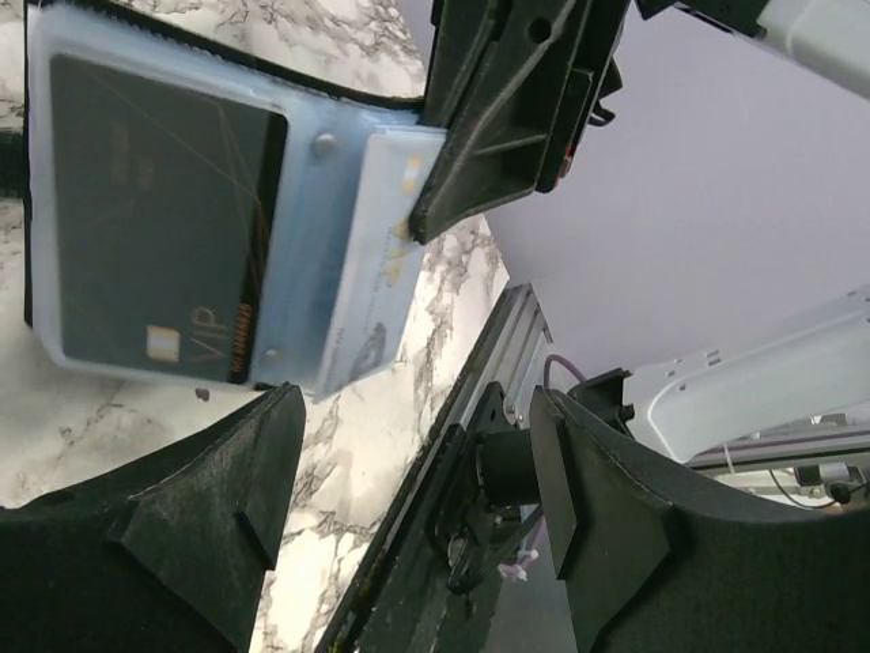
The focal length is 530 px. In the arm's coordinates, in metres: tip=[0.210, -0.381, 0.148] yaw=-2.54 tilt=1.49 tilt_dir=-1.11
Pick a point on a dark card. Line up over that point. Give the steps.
Dark card: pixel (167, 170)
Going straight down, the gripper lands at: (129, 471)
Error right in the picture ≈ -0.069 m (as if seen from straight overhead; perspective puts the point's pixel right of the landing spot)
Error up in the picture ≈ 0.044 m
Picture right, in the arm's axes = (cos(yaw), sin(yaw)) = (cos(-2.54), sin(-2.54)) = (-0.824, -0.566)
Picture up, in the arm's axes = (-sin(yaw), cos(yaw)) = (0.566, -0.824)
Move = error right × picture right + error up × picture up = -0.069 × (-0.824, -0.566) + 0.044 × (0.566, -0.824) = (0.082, 0.003) m
Goal = tip + move = (0.210, -0.381) + (0.082, 0.003) = (0.292, -0.378) m
Distance to move = √(0.082² + 0.003²) = 0.082 m
Lined up to begin with (within 0.02 m)? 0.082 ≥ 0.02, so no
